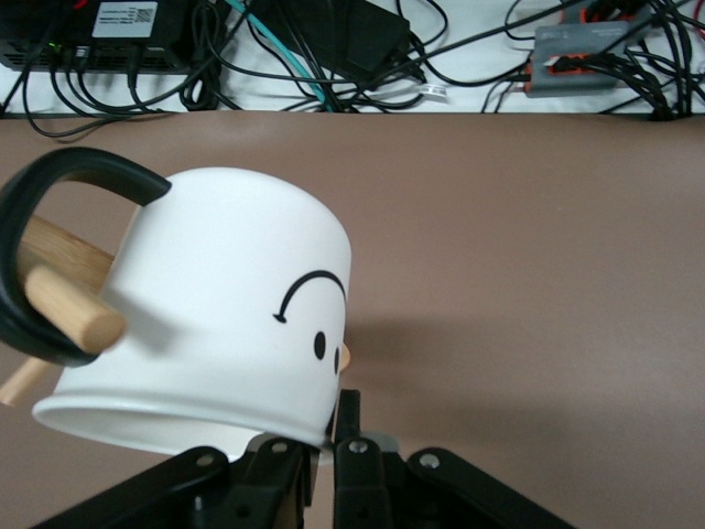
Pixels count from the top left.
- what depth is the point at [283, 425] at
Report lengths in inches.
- Seen from the camera, the point at [283, 425] lies at a depth of 4.9 inches.
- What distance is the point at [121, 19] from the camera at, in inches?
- Measured from the camera, the point at [121, 19] is 20.0 inches away.
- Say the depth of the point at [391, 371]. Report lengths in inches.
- Looking through the camera, the point at [391, 371] is about 16.0 inches away.
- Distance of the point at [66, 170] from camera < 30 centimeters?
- Yep.
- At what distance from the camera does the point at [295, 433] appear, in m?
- From the viewpoint of this photo, the point at [295, 433] is 0.127 meters away.
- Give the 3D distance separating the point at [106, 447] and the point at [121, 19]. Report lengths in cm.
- As the crow flies, the point at [106, 447] to the point at [121, 19] is 48.5 centimeters.
